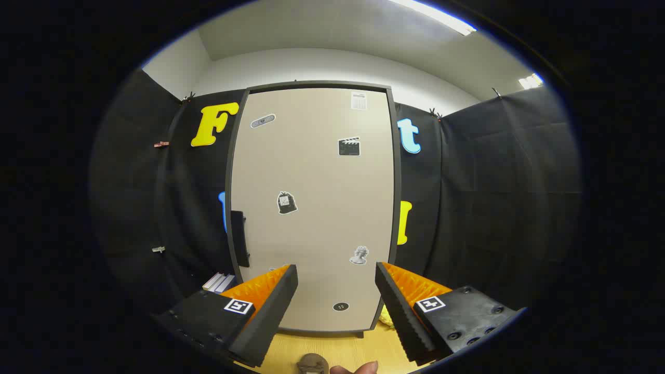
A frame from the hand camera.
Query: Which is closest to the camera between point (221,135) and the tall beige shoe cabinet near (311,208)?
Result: The tall beige shoe cabinet near (311,208) is the nearer one.
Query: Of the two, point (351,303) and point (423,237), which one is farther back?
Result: Point (423,237) lies farther out.
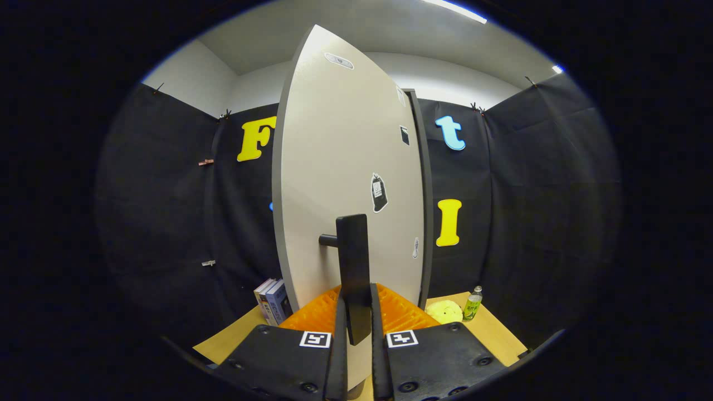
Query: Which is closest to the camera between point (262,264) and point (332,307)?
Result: Point (332,307) is the nearer one.
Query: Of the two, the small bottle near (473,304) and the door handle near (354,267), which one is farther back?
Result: The small bottle lies farther out.
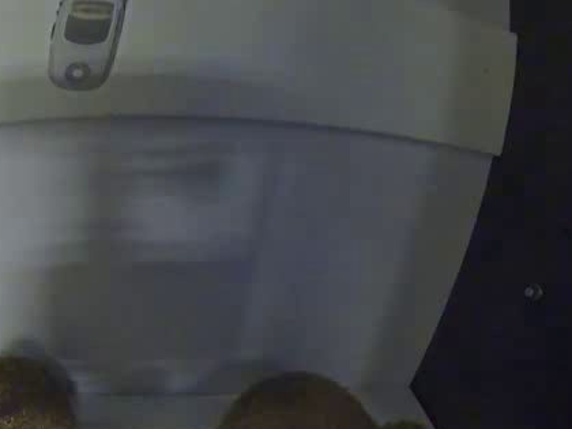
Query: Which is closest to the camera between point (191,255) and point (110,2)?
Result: Point (110,2) is the nearer one.
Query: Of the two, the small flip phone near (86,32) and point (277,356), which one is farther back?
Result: Point (277,356) lies farther out.
